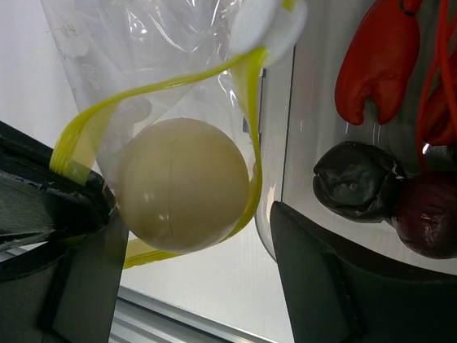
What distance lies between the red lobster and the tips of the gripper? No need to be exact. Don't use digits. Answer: sixteen centimetres
